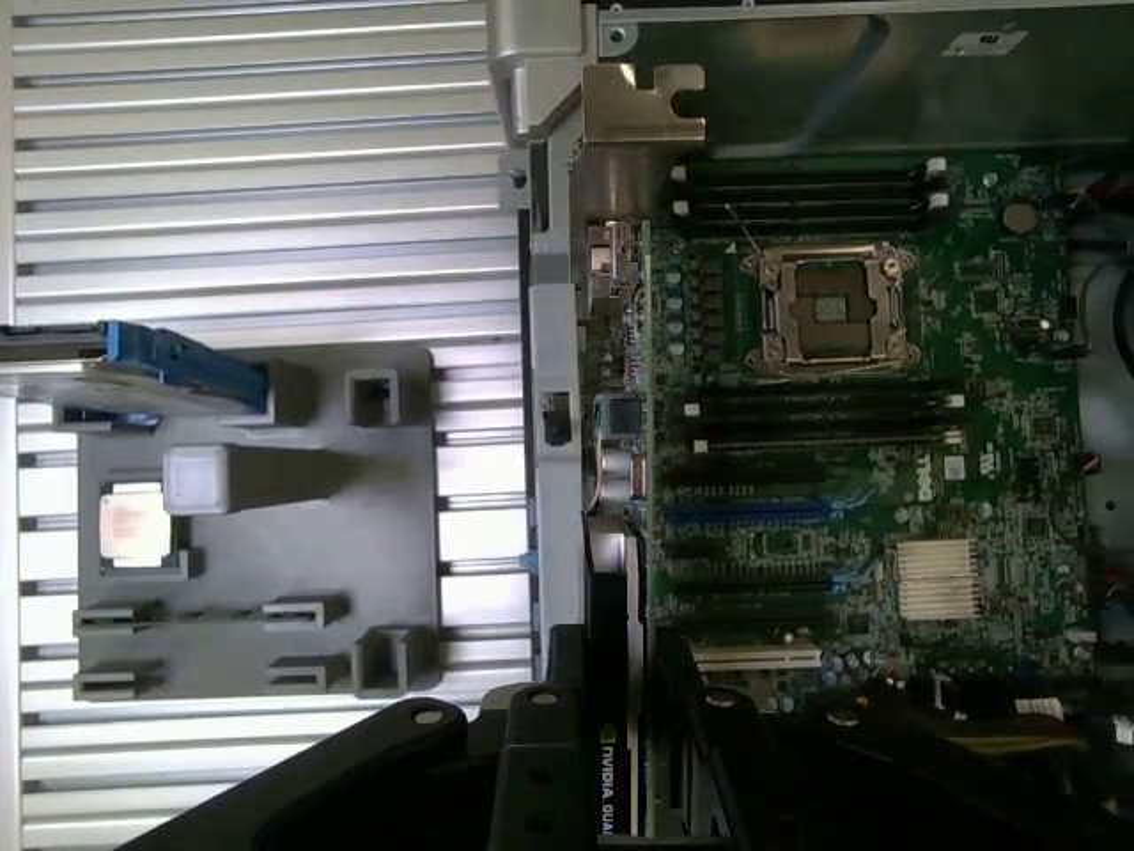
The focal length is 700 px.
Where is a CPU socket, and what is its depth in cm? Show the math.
Position in the image: (833, 296)
Opposite edges: (762, 307), (900, 307)
Apparent size = 900 - 762 = 138 px
True size ≈ 7.9 cm
Depth = focal length * true size / apparent size = 700 * 7.9 / 138 = 40.1 cm
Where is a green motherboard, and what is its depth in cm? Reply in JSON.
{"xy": [863, 506], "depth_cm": 40.1}
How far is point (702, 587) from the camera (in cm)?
39.8
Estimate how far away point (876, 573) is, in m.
0.398
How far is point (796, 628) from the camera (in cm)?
39.7
